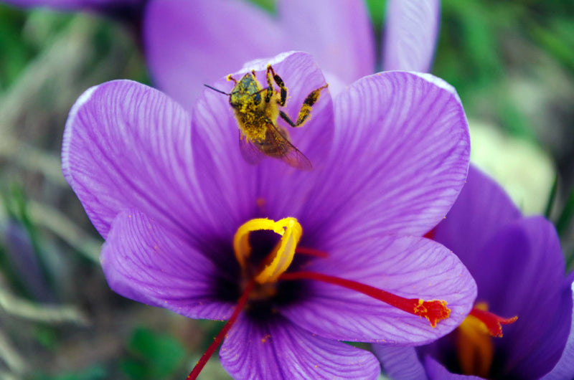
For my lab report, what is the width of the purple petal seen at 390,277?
~1.5 centimetres
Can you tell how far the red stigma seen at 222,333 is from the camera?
~12.9 centimetres
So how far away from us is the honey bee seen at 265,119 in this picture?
~13.6 centimetres
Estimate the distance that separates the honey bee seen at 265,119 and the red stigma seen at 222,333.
~3.0 centimetres
